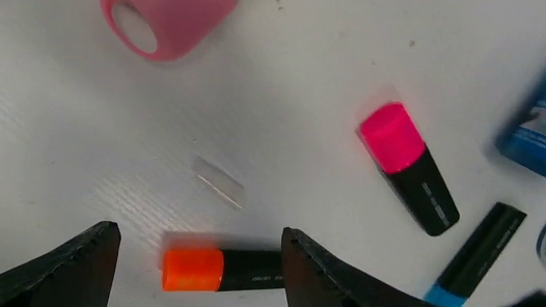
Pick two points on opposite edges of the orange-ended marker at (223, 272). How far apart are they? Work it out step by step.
Actual size ≈ 2.4 cm
Edge pixels: (223, 250), (223, 290)
Apparent size = 290 - 250 = 40 px
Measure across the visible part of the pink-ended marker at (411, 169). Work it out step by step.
Actual size ≈ 2.7 cm
Edge pixels: (391, 183), (432, 157)
Apparent size = √((432 - 391)² + (183 - 157)²) = 49 px
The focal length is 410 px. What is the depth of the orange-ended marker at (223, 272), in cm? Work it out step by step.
Depth = focal length × actual size / apparent size = 410 × 2.4 / 40 = 24.6 cm
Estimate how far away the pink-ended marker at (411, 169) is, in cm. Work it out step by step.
Depth = focal length × actual size / apparent size = 410 × 2.7 / 49 = 22.6 cm
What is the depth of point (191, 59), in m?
0.189
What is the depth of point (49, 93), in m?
0.182
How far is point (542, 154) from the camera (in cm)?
21.6
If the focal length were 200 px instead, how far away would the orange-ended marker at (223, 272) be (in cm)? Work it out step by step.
Depth = focal length × actual size / apparent size = 200 × 2.4 / 40 = 12.0 cm
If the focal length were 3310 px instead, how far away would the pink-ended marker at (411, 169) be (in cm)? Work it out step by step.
Depth = focal length × actual size / apparent size = 3310 × 2.7 / 49 = 182.4 cm
